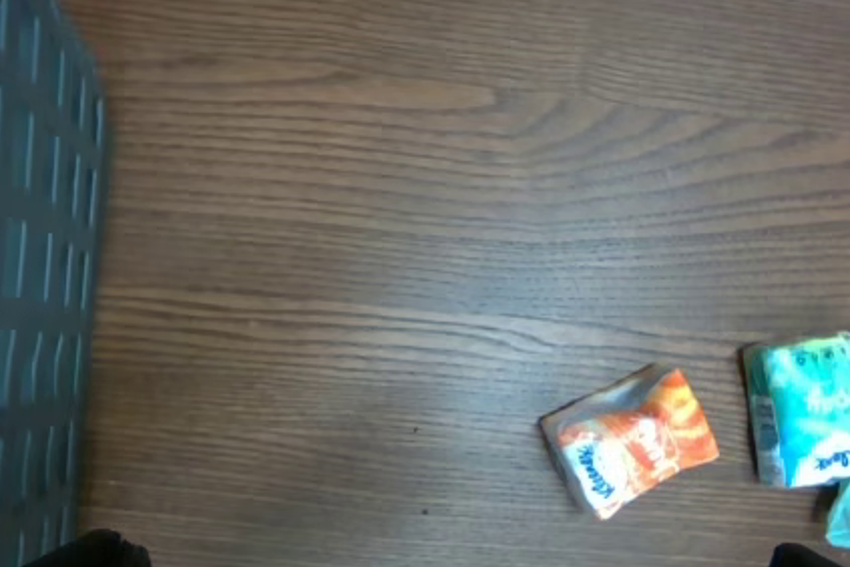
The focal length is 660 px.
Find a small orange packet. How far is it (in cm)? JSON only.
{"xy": [631, 435], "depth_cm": 31.6}
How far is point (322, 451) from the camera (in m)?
0.334
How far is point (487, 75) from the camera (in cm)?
35.0
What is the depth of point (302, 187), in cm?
33.8
